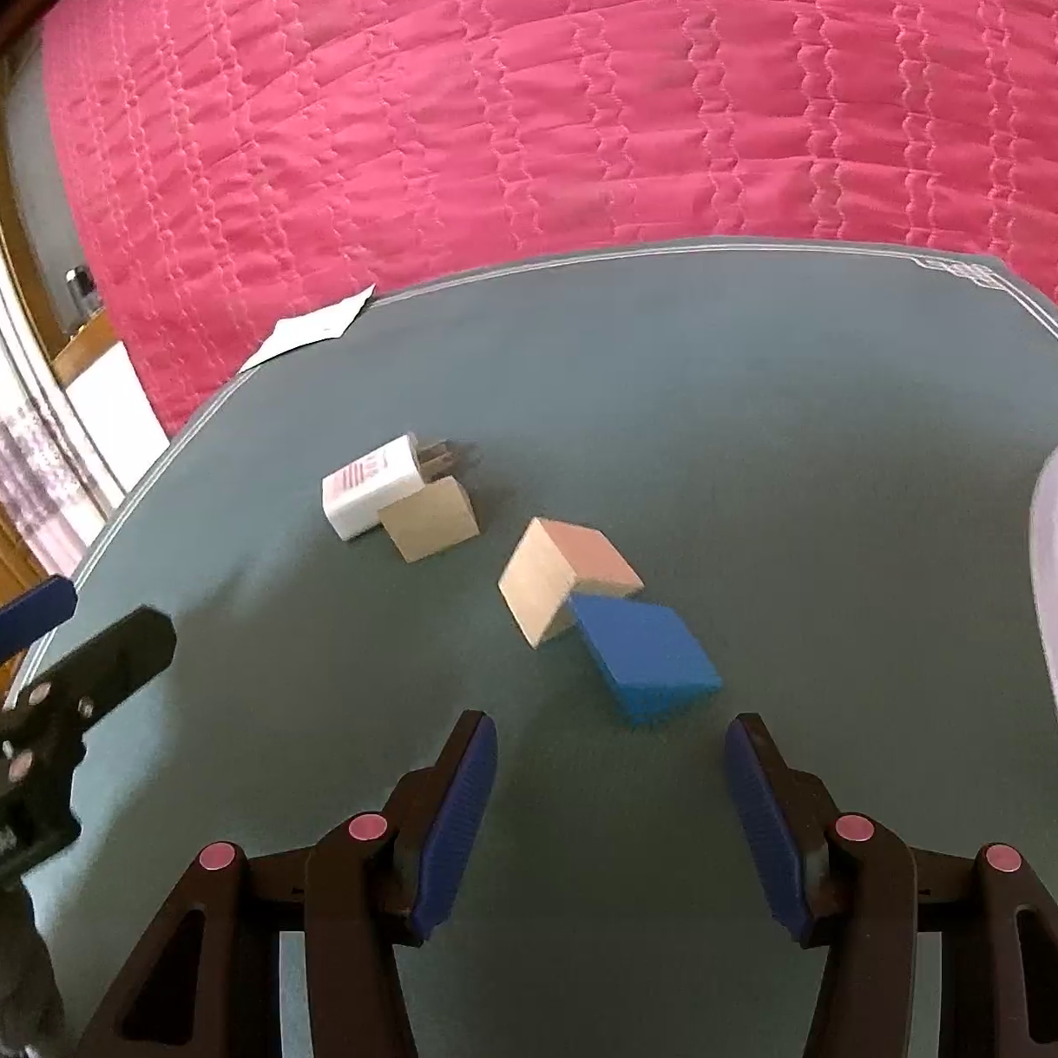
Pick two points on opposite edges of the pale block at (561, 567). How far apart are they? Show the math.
True span ≈ 3.7 cm
Endpoints: (503, 599), (609, 542)
Apparent span = √((609 - 503)² + (599 - 542)²) = 120 px
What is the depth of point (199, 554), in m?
0.228
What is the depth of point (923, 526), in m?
0.159
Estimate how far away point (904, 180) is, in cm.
34.4
